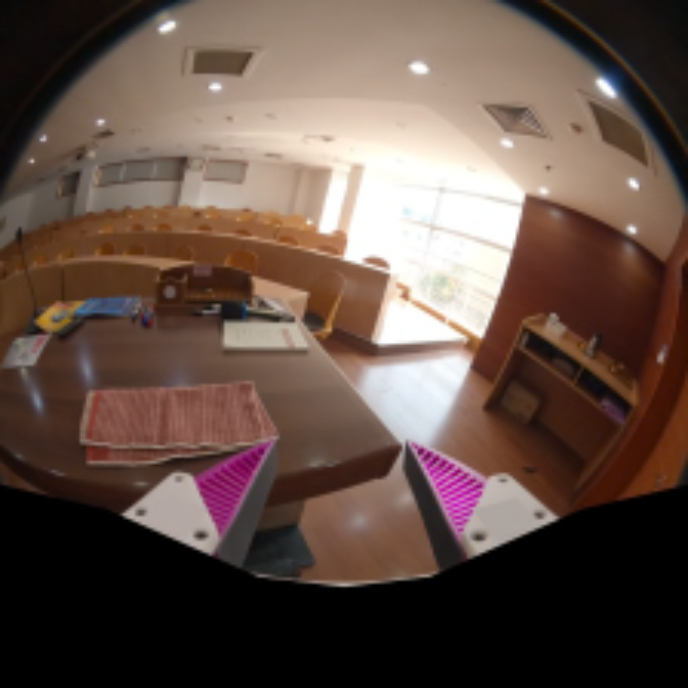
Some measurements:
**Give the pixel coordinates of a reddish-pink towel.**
x=173, y=419

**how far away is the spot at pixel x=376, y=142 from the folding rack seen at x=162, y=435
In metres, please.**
can't see any folding rack

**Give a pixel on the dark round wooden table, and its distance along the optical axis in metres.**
x=308, y=431, 0.50 metres

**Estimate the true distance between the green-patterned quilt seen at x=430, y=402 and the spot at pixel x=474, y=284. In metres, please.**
no green-patterned quilt in this image

